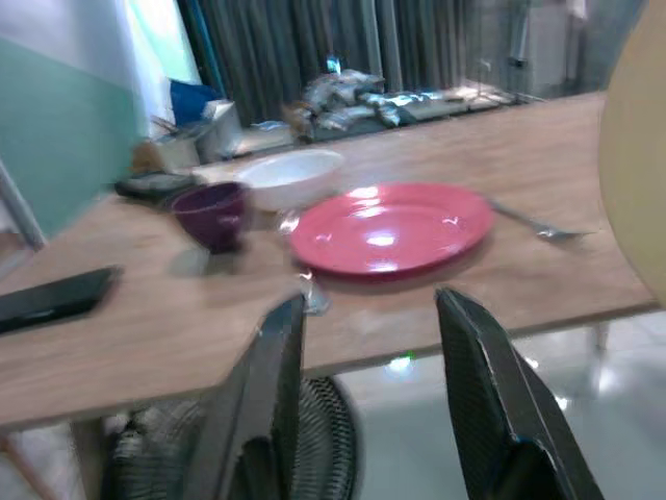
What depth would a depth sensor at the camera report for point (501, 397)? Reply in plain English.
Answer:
Roughly 2.7 in from the viewpoint.
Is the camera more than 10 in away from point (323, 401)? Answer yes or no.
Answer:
yes
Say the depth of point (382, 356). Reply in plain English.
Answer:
Approximately 11.7 in.
